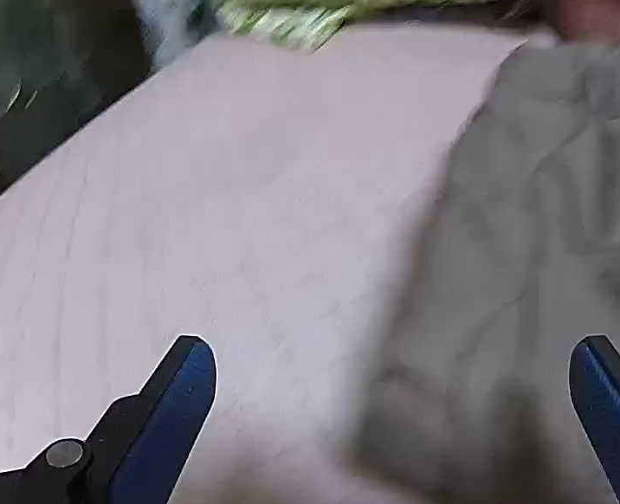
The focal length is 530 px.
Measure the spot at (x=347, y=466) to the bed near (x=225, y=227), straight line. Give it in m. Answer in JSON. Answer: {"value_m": 0.210}
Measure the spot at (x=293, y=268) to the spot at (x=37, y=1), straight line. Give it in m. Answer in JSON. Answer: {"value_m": 0.860}
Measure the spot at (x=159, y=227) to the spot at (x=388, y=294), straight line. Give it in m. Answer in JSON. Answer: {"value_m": 0.192}
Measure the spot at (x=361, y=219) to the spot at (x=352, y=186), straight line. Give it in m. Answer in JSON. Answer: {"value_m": 0.045}
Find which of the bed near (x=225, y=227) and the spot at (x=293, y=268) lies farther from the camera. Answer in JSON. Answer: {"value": "bed near (x=225, y=227)"}
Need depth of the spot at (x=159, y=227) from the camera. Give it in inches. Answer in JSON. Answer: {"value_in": 15.6}
